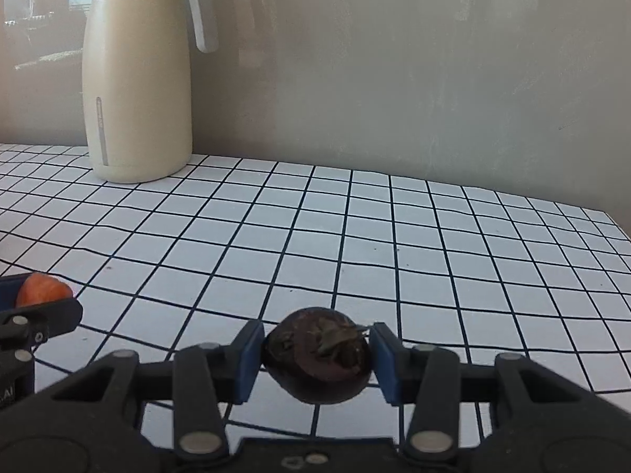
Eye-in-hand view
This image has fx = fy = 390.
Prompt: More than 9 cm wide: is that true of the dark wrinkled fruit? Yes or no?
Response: no

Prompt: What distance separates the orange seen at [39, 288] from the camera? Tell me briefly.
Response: About 16.2 cm from the camera.

